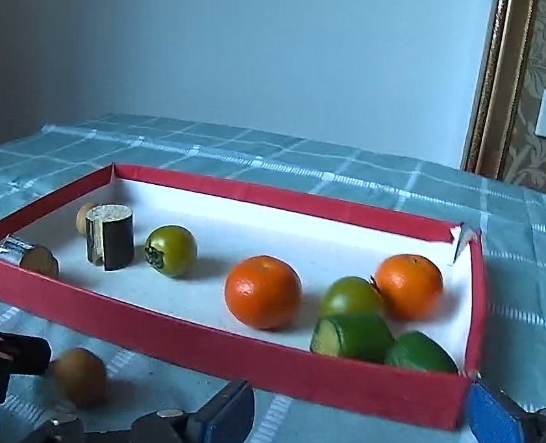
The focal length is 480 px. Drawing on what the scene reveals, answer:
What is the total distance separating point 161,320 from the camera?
0.225 meters

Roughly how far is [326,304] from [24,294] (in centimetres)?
18.0

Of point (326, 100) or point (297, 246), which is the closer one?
point (297, 246)

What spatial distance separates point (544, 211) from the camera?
537 mm

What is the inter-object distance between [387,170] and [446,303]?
33.6 centimetres

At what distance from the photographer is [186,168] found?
559 mm

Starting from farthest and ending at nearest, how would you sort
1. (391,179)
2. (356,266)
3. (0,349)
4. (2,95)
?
(2,95) → (391,179) → (356,266) → (0,349)

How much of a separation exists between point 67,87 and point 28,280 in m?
0.879

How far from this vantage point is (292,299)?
27.0cm

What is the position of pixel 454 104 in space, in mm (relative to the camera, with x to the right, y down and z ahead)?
(349, -238, 894)

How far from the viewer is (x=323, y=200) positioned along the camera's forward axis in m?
0.389

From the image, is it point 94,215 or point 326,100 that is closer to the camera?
point 94,215

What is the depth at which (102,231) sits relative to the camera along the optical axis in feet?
1.023

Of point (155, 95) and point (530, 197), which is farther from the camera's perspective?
point (155, 95)

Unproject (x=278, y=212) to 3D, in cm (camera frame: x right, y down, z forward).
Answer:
(0.4, -0.7, 39.8)

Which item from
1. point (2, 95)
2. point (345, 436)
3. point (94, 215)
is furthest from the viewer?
point (2, 95)

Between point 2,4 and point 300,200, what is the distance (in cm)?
100.6

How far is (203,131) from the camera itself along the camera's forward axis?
736mm

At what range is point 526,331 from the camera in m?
0.285

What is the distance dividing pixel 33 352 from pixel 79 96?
922 mm

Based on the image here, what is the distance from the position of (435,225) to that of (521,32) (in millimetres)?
605

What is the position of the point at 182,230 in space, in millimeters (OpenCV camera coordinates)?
(-60, 5, 316)

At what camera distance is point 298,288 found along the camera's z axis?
0.904ft
